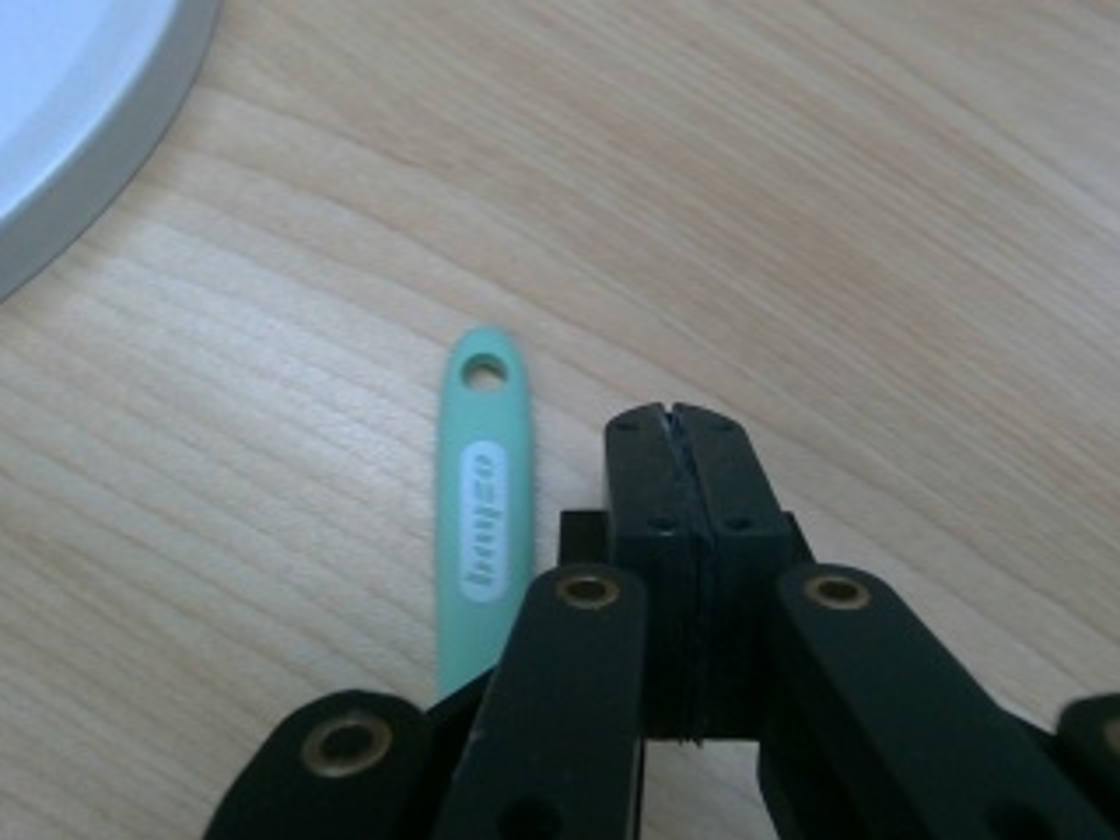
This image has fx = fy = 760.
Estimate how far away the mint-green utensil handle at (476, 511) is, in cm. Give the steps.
Real size: about 1.5 cm
Endpoints: (435, 511), (533, 511)
Size in pixels = 533 - 435 = 98 px
Depth = focal length * real size / size in pixels = 760 * 1.5 / 98 = 11.6 cm
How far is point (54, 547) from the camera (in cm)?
11.5
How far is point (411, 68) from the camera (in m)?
0.152
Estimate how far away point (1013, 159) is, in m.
0.160
